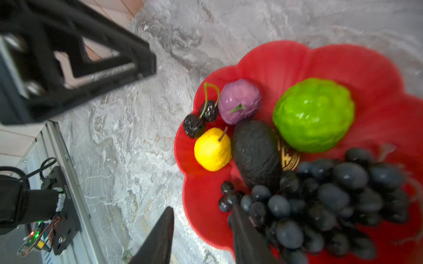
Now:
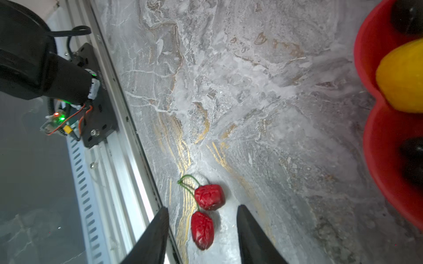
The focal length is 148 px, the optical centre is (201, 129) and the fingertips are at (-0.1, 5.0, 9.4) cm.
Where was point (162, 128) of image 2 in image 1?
[110, 218]
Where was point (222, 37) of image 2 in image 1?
[138, 141]
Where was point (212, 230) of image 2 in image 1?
out of view
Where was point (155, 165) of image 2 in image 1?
[107, 250]
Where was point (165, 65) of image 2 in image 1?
[108, 168]
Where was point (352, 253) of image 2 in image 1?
out of view
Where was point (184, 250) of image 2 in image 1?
out of view
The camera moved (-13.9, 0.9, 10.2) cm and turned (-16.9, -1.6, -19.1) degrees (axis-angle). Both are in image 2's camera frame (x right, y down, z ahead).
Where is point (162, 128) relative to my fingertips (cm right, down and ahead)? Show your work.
Same point in image 1: (110, 218)
Lens distortion: small
Without the rotation = (110, 218) rotated by (16.9, 1.6, 19.1) degrees = (109, 137)
Shift in x = 109 − 162 = -53 px
Pixels from centre = 109 − 201 = -92 px
Depth = (focal length × move right − pixels from centre × move ahead) ÷ shift = (148 × (-13.9) − (-92) × 10.2) ÷ (-53) = (-2057.2 − (-938.4)) ÷ (-53) = -1118.8 ÷ (-53) = 21.1 cm
Right of the camera = (x − centre x) × depth ÷ focal length = (162 − 201) × 21.1 ÷ 148 = -5.6 cm
Down from the camera = (y − centre y) × depth ÷ focal length = (128 − 129) × 21.1 ÷ 148 = -0.1 cm
Offset = (right, down, depth) − fingertips = (-5.6, -0.1, 21.1) − (-0.1, 5.0, 9.4) = (-5.5, -5.1, 11.7) cm
Between the fingers? no
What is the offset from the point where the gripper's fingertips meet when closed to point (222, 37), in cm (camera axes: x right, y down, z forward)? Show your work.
Same point in image 1: (138, 141)
Lens distortion: small
Without the rotation = (138, 141) rotated by (16.9, 1.6, 19.1) degrees = (147, 76)
Shift in x = 147 − 222 = -75 px
Pixels from centre = 147 − 201 = -54 px
Depth = (focal length × move right − pixels from centre × move ahead) ÷ shift = (148 × (-13.9) − (-54) × 10.2) ÷ (-75) = (-2057.2 − (-550.8)) ÷ (-75) = -1506.4 ÷ (-75) = 20.1 cm
Right of the camera ≈ 3.0 cm
Down from the camera ≈ -11.7 cm
Offset = (right, down, depth) − fingertips = (3.0, -11.7, 20.1) − (-0.1, 5.0, 9.4) = (3.1, -16.7, 10.7) cm
Between the fingers? no
